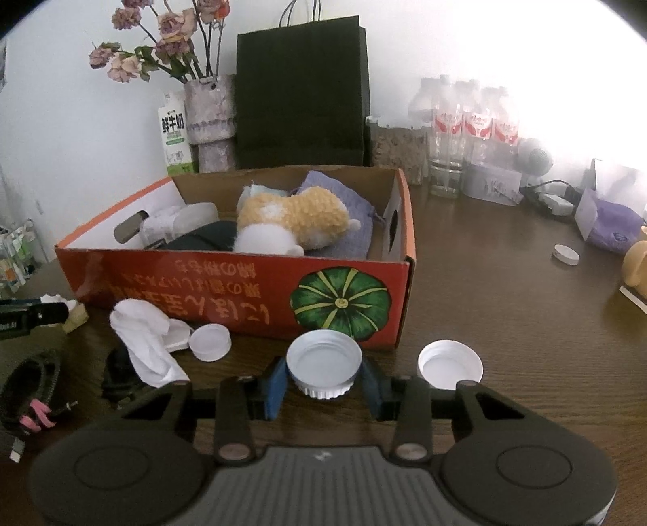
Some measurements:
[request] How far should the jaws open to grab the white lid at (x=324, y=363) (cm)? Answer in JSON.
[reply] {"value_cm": 3.6}
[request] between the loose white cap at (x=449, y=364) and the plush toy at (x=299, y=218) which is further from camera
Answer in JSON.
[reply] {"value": "plush toy"}
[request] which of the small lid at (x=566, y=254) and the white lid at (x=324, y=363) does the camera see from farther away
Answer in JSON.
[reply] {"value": "small lid"}
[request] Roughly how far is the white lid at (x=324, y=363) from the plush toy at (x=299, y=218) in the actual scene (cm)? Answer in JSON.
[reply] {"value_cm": 14.6}
